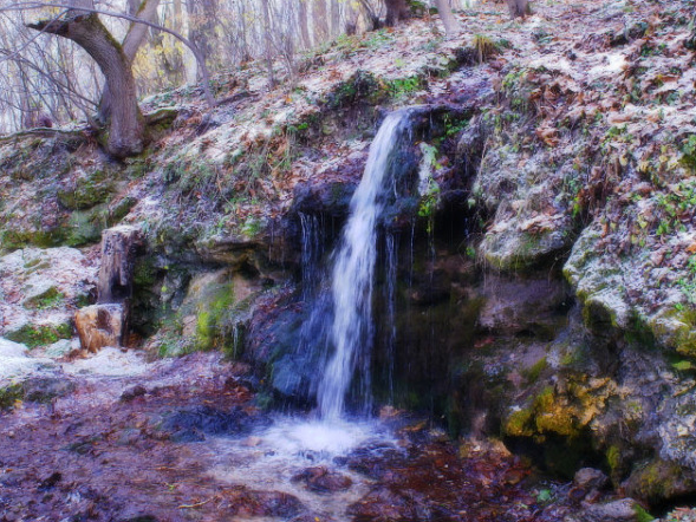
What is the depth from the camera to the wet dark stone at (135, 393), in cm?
627.3
